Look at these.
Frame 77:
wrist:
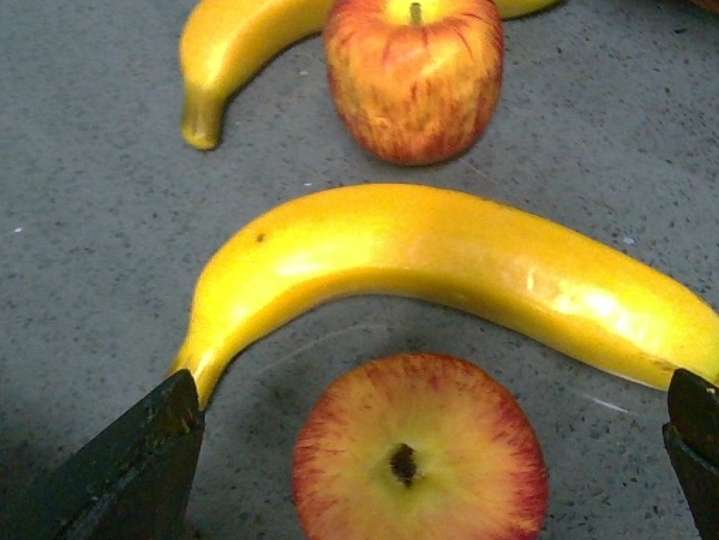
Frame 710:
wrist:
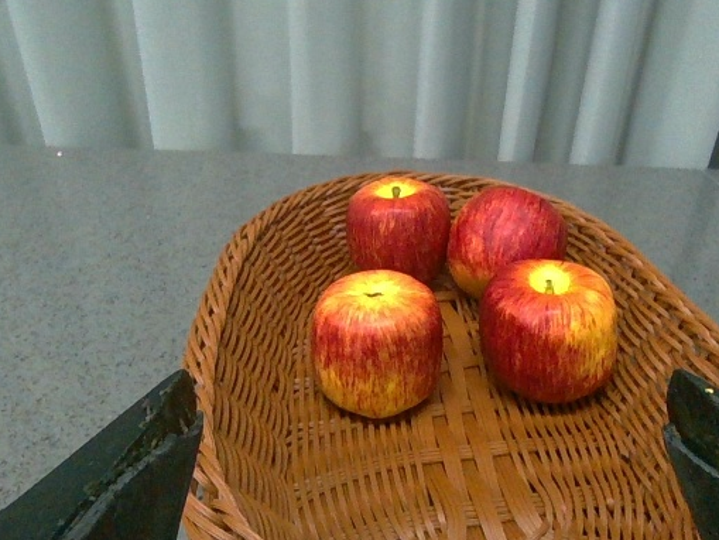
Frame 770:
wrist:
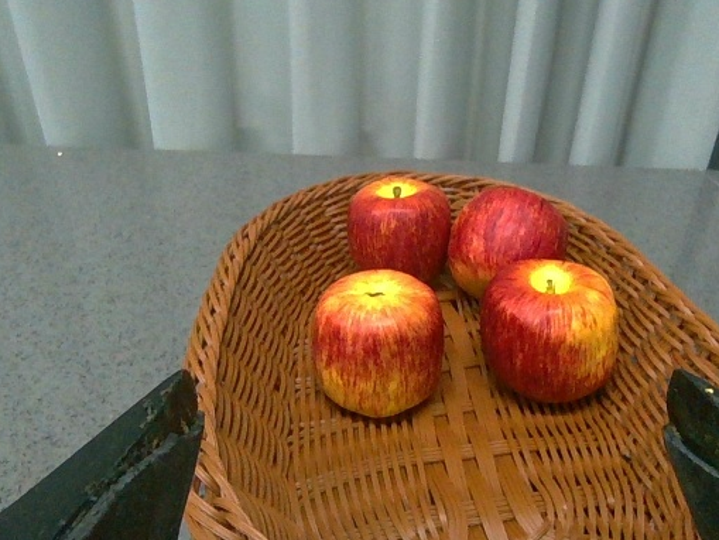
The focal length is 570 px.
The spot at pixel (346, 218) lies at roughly 0.401 meters from the camera.
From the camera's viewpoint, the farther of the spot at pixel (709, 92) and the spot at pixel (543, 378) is the spot at pixel (709, 92).
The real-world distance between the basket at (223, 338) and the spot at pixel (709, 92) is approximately 0.602 meters.
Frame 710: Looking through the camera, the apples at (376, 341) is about 0.250 meters away.
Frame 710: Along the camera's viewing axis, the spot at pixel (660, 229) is 0.499 meters out.
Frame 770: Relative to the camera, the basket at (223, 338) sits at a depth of 0.259 meters.
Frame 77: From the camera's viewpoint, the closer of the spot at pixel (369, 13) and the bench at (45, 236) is the spot at pixel (369, 13).
